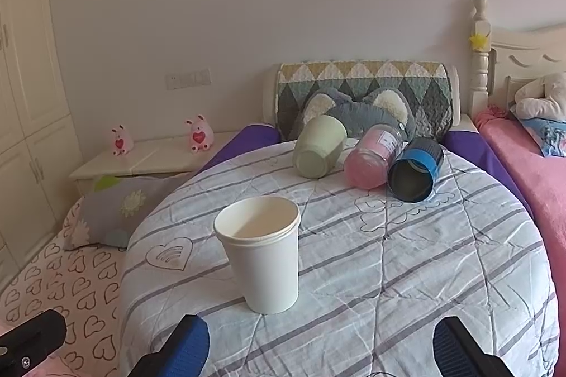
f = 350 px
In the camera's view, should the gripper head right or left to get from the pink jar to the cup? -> Left
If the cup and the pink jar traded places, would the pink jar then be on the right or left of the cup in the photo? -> Left
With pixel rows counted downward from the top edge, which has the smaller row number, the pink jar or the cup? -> The pink jar
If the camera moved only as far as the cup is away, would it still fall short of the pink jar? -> Yes
